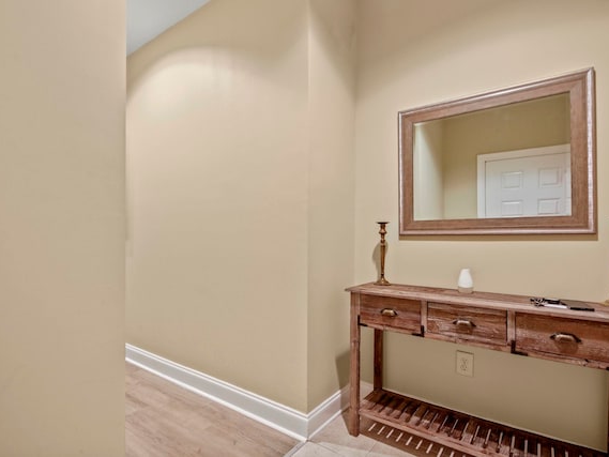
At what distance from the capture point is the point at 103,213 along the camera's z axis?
867 mm

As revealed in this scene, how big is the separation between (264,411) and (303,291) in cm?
75

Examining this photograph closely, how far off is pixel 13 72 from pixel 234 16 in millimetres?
1672

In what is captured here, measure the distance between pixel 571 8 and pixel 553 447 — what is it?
2.00 metres

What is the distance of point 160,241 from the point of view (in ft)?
8.17

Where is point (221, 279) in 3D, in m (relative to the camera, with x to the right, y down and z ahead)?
(-0.54, 0.33, 2.10)

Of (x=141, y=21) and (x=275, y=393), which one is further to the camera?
(x=141, y=21)

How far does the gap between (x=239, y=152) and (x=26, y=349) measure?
1.51 meters

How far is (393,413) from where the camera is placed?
5.64 feet

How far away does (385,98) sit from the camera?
6.66ft

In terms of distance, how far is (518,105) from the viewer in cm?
165

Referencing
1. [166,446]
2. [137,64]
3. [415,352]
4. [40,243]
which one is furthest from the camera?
[137,64]

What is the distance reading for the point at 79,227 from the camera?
823 mm

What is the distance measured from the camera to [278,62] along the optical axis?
6.06ft

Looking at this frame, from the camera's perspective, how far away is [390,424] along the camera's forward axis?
162 centimetres

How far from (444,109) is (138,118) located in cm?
231

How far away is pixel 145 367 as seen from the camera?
8.33 ft

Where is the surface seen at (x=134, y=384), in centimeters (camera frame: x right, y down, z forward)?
(-119, 109, 226)

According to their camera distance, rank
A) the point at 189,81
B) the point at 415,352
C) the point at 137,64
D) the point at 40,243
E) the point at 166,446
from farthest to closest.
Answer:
1. the point at 137,64
2. the point at 189,81
3. the point at 415,352
4. the point at 166,446
5. the point at 40,243

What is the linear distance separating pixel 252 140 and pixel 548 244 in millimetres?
1629

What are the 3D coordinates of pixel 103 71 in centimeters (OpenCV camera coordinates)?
(-53, -42, 86)

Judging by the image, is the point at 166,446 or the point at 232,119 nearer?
the point at 166,446

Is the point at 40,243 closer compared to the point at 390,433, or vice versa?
the point at 40,243
